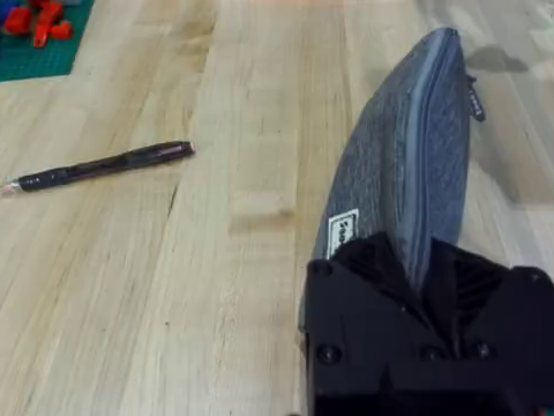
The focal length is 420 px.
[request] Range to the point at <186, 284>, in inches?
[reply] About 10.6 inches.
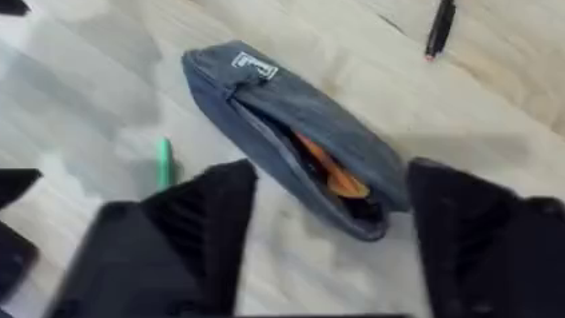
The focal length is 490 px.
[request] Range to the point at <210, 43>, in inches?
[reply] About 19.1 inches.
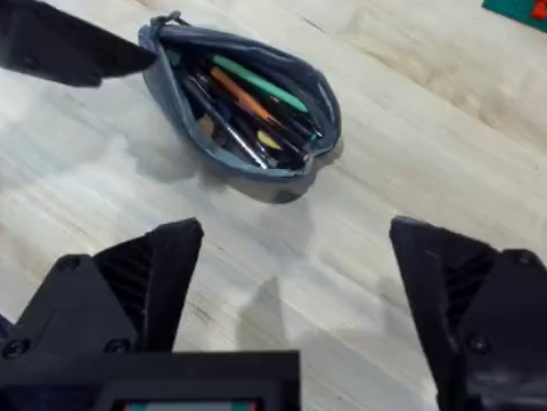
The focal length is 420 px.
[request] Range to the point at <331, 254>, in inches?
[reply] About 16.9 inches.
